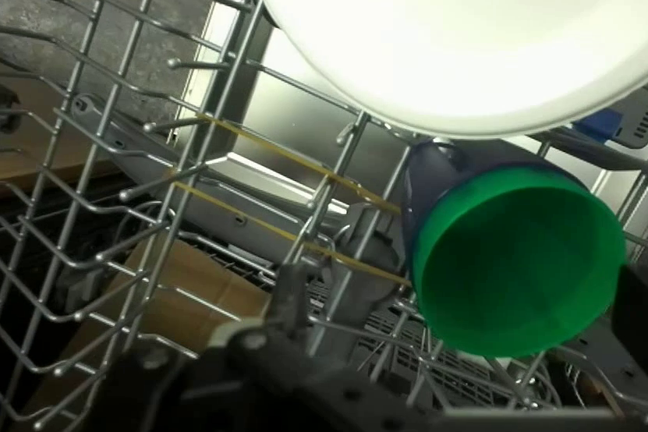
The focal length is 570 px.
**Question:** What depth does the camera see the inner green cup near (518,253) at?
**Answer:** 9.4 inches.

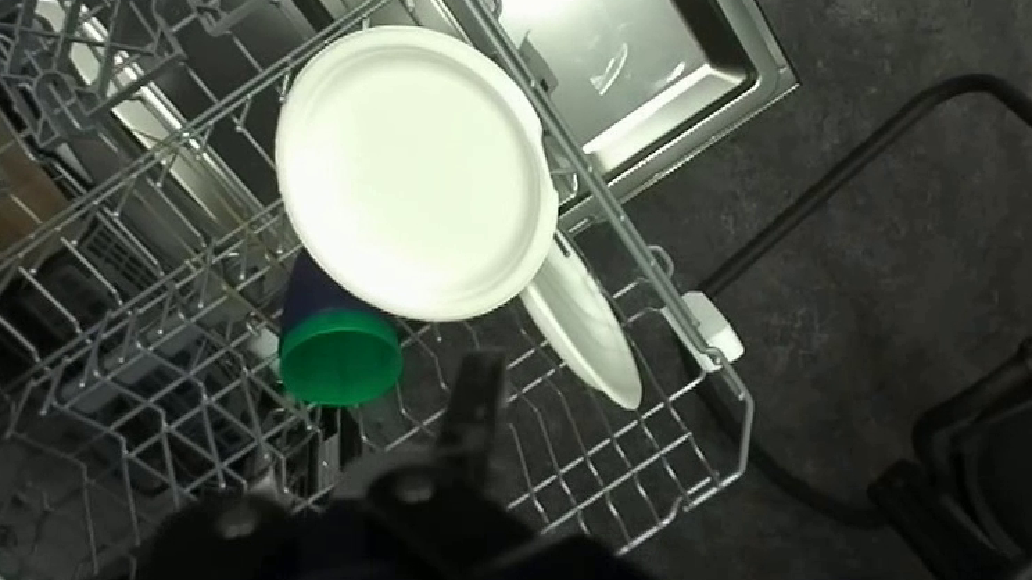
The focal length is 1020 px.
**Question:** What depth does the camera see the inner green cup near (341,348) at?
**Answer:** 26.4 inches.

